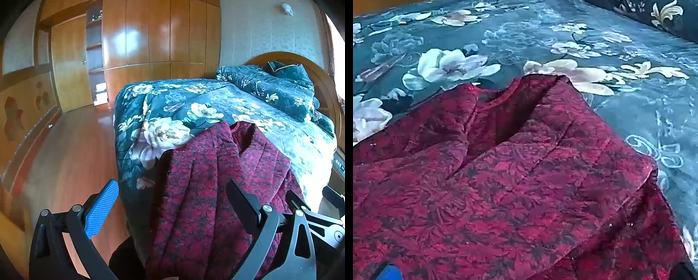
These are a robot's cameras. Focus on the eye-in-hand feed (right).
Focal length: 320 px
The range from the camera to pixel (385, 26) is 891 mm.
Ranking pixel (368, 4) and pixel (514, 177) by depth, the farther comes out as pixel (368, 4).
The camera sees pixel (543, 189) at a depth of 273 mm.
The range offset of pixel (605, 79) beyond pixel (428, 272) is 395 mm.
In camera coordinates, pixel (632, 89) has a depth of 538 mm.
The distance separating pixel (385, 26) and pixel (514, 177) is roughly 838 mm.
